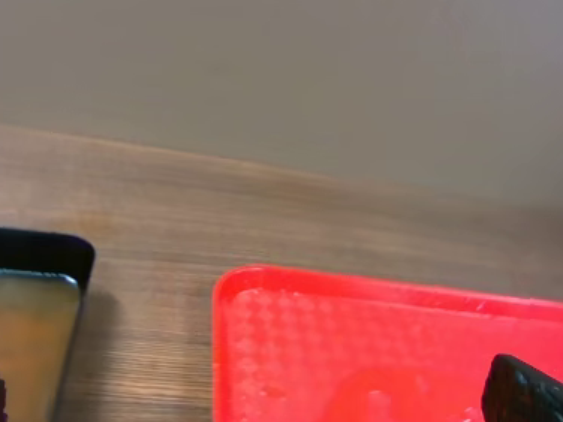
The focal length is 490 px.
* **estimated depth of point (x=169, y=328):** 0.337 m
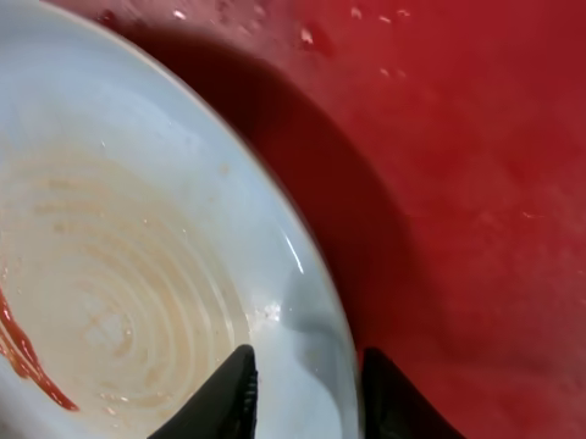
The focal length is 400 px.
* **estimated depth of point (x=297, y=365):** 0.104 m
